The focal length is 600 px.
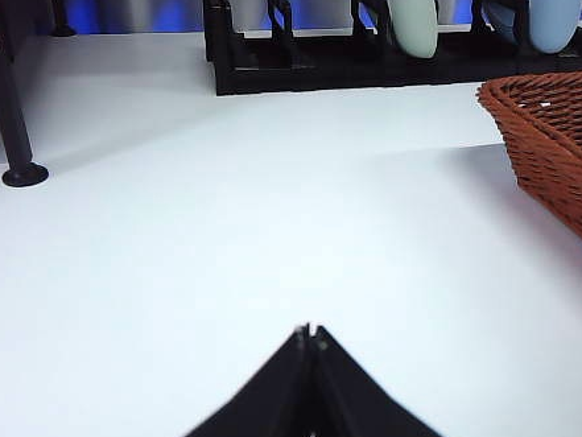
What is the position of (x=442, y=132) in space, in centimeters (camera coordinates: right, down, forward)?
(12.8, -7.2, 50.2)

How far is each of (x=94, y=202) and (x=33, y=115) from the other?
6.59 inches

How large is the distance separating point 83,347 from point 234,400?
21.0 cm

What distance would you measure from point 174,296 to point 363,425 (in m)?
0.240

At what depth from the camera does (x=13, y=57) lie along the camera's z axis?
38.6 cm

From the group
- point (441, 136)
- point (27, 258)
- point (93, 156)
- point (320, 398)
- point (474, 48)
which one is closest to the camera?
point (320, 398)

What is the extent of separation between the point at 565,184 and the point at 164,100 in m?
0.351

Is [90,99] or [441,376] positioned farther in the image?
[90,99]

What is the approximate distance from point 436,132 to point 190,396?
32.9 cm

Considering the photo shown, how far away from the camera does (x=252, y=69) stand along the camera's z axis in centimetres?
56.5

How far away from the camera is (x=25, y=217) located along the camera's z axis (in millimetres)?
378

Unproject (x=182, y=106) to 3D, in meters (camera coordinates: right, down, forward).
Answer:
(-0.096, -0.100, 0.539)

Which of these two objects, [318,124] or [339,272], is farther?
[318,124]

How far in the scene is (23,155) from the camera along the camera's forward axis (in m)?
0.404

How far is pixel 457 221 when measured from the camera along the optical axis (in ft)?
1.256

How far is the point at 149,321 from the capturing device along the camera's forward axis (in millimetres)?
299

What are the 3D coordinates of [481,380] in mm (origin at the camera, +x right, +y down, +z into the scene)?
(86, 74, 269)

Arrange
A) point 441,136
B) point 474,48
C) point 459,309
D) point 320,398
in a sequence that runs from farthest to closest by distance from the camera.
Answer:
point 474,48 → point 441,136 → point 459,309 → point 320,398

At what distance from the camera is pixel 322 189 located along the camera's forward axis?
416 millimetres

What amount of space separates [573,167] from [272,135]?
24.2cm

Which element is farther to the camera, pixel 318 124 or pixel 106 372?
pixel 318 124

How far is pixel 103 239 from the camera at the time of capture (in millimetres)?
359

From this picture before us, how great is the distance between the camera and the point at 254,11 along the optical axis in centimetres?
76.7
